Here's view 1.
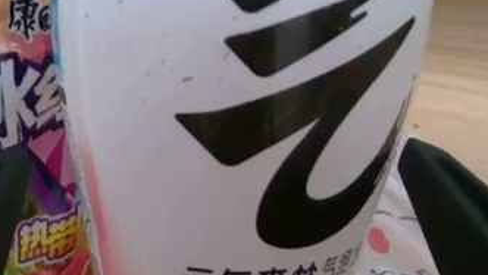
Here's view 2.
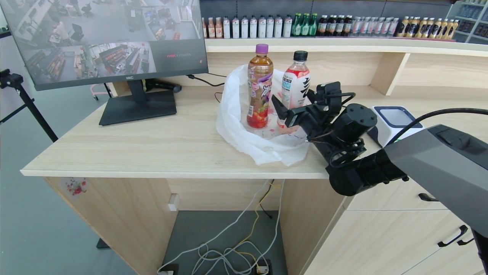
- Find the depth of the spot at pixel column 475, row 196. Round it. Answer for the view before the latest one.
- 0.11 metres
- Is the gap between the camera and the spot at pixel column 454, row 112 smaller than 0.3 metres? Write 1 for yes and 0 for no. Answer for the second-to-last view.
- 0
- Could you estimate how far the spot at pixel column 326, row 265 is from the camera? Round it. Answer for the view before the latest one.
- 0.08 metres
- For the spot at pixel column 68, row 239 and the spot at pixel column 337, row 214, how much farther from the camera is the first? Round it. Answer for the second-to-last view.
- 0.08 metres
